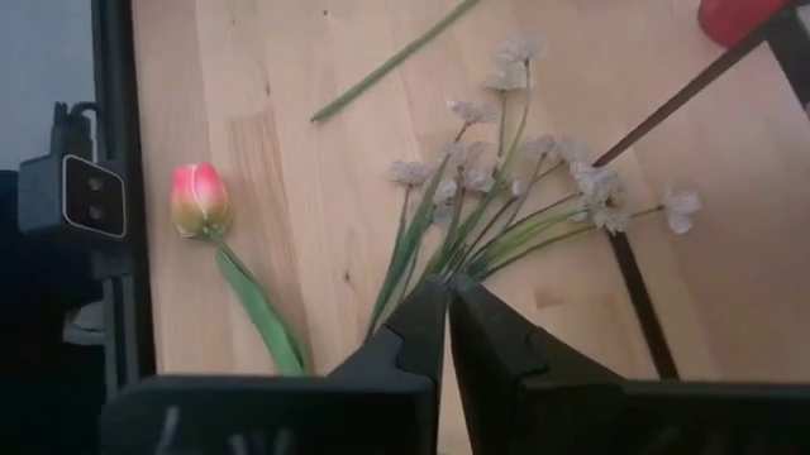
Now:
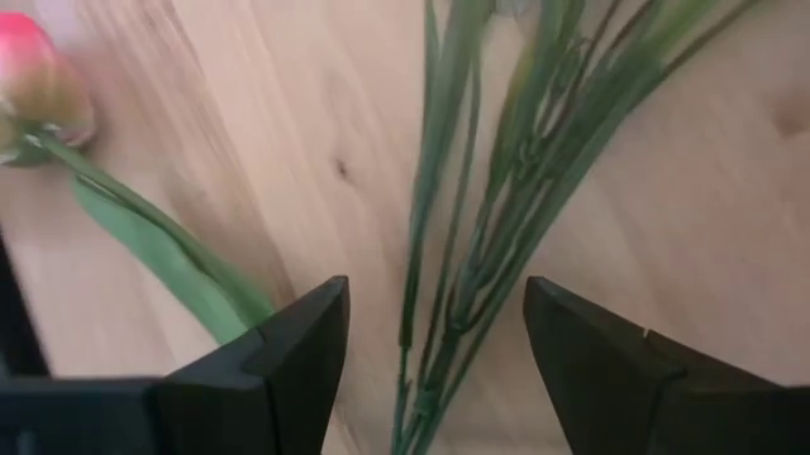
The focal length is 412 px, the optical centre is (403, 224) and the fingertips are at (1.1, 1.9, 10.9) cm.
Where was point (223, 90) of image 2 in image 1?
[297, 225]
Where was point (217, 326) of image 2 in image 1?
[270, 343]
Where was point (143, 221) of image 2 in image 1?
[247, 281]
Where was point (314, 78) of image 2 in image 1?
[343, 230]
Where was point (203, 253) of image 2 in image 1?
[273, 303]
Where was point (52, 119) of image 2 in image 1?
[217, 222]
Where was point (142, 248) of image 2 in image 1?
[242, 293]
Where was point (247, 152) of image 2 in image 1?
[302, 257]
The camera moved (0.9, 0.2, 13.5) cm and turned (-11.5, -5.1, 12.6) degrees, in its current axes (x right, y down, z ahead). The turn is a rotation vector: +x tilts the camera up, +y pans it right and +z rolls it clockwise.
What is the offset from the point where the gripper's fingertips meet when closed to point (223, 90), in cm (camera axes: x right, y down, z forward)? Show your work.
Same point in image 1: (297, 225)
Lens distortion: small
Without the rotation = (297, 225) rotated by (11.5, 5.1, -12.6) degrees = (328, 162)
Disparity in x = 328 − 223 = 105 px
Pixels from centre = 328 − 403 = -75 px
Depth = (focal length × move right − pixels from centre × move ahead) / disparity = (412 × 0.9 − (-75) × 13.5) / 105 = (370.8 − (-1012.5)) / 105 = 1383.3 / 105 = 13.2 cm
Right of the camera = (x − centre x) × depth / focal length = (223 − 403) × 13.2 / 412 = -5.8 cm
Down from the camera = (y − centre y) × depth / focal length = (90 − 224) × 13.2 / 412 = -4.3 cm
From the fingertips = (right, down, depth) − fingertips = (-5.8, -4.3, 13.2) − (1.1, 1.9, 10.9) = (-6.9, -6.2, 2.3) cm
If I closed now, would that point be between the fingertips? no
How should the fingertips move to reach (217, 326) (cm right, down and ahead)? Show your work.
Same point in image 1: (270, 343)
Lens distortion: small
Without the rotation = (270, 343) rotated by (11.5, 5.1, -12.6) degrees = (332, 277)
Disparity in x = 332 − 217 = 115 px
Pixels from centre = 332 − 403 = -71 px
Depth = (focal length × move right − pixels from centre × move ahead) / disparity = (412 × 0.9 − (-71) × 13.5) / 115 = (370.8 − (-958.5)) / 115 = 1329.3 / 115 = 11.6 cm
Right of the camera = (x − centre x) × depth / focal length = (217 − 403) × 11.6 / 412 = -5.2 cm
Down from the camera = (y − centre y) × depth / focal length = (326 − 224) × 11.6 / 412 = 2.9 cm
From the fingertips = (right, down, depth) − fingertips = (-5.2, 2.9, 11.6) − (1.1, 1.9, 10.9) = (-6.3, 1.0, 0.7) cm
If I closed now, would that point be between the fingertips? no
